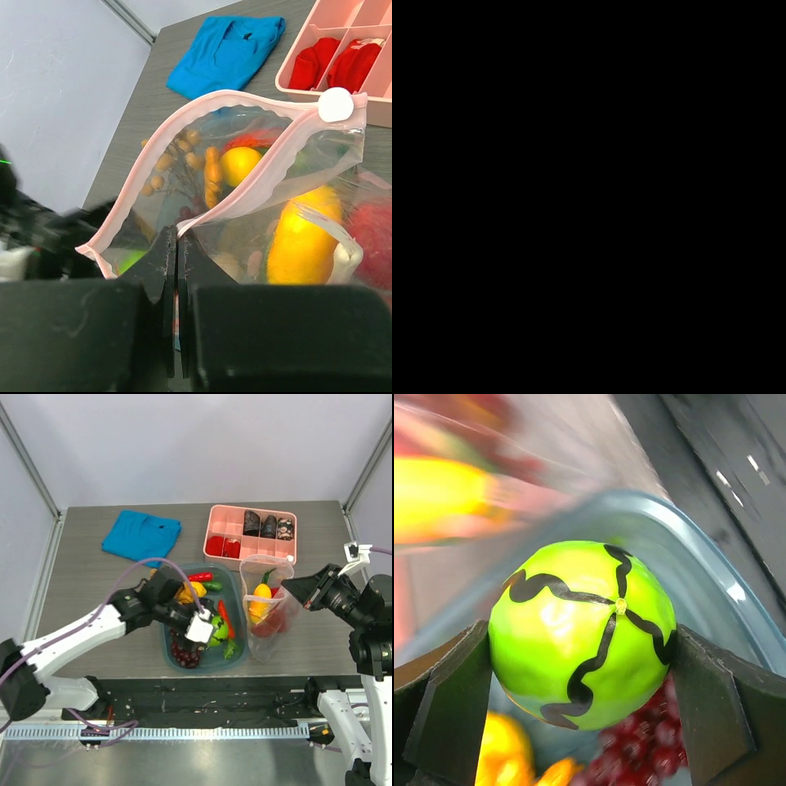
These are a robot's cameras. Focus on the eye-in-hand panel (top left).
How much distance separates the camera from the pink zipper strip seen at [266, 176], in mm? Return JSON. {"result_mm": 146}
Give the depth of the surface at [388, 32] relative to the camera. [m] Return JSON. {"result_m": 0.422}
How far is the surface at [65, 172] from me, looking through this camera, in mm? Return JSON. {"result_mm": 898}
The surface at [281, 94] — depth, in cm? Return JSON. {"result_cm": 56.9}
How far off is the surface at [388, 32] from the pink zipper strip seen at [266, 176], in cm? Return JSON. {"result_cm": 40.8}
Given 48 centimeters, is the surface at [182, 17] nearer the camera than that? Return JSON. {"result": false}
